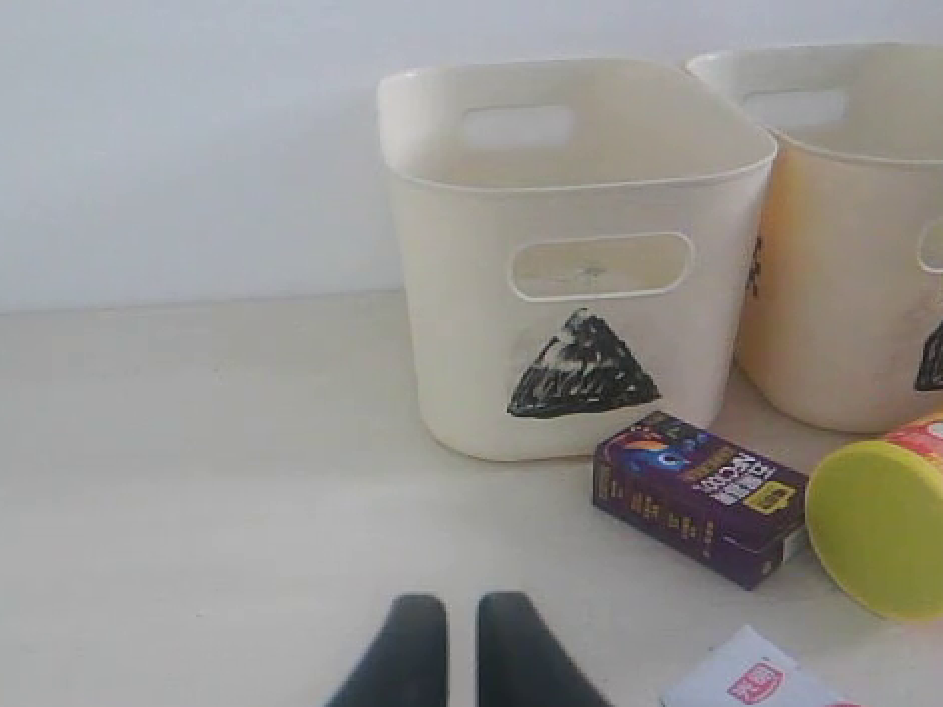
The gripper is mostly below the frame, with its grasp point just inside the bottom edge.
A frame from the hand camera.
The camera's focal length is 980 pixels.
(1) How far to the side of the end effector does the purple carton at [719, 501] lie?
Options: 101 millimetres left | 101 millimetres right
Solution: 101 millimetres right
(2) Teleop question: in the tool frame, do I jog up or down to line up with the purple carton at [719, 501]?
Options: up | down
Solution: down
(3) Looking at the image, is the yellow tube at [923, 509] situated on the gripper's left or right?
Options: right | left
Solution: right
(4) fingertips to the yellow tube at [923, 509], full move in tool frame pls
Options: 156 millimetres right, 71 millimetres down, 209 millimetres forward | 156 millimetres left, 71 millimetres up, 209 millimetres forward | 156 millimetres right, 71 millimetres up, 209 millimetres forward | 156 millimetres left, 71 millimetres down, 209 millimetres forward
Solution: 156 millimetres right, 71 millimetres down, 209 millimetres forward
